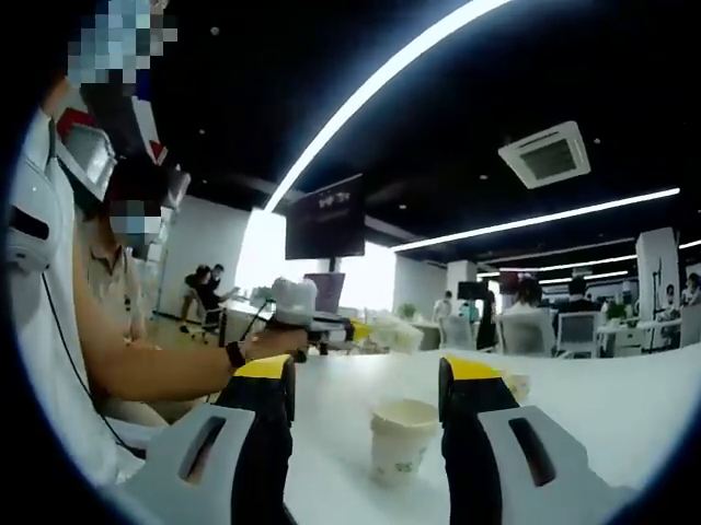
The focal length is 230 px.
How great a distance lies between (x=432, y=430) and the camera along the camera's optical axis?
6.97 inches

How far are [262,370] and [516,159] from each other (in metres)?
2.71

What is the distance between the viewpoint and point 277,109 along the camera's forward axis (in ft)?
7.11

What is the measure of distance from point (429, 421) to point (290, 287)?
0.939 feet

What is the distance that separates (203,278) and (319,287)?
3.28m

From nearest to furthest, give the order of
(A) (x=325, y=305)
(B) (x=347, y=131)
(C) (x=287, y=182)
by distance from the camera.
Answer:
(A) (x=325, y=305)
(B) (x=347, y=131)
(C) (x=287, y=182)

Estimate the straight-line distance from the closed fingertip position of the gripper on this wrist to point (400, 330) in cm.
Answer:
31.8

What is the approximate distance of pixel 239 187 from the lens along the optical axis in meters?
4.00

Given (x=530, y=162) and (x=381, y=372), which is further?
(x=530, y=162)

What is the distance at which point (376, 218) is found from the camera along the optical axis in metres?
4.82

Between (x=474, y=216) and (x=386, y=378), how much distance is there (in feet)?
12.93

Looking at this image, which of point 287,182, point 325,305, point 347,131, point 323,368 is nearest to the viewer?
point 323,368

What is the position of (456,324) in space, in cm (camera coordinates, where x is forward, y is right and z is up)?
(214.4, 93.4, -70.2)

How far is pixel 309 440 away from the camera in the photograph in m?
0.26

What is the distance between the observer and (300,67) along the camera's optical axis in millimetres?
1597

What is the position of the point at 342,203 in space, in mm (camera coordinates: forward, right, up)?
(1056, -100, 237)

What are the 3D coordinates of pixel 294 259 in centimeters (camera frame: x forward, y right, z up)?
(128.3, -39.7, -2.7)

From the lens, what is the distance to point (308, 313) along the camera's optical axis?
0.37 metres

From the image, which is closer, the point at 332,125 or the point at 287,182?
the point at 332,125

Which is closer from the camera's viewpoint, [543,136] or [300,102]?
[543,136]

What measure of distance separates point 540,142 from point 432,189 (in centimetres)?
194.0

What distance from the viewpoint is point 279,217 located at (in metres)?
5.00

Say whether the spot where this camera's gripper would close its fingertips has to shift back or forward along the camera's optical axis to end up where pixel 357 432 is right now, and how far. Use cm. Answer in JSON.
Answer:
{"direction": "forward", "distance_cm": 17.3}

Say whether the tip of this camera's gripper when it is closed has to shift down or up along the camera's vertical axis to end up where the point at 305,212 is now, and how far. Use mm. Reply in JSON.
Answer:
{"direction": "up", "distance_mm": 290}

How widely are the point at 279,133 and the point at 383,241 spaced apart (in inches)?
152.49

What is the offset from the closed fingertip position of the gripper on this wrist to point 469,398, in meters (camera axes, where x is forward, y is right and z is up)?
(-0.061, 0.027, 0.002)

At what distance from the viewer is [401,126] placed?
2.27m
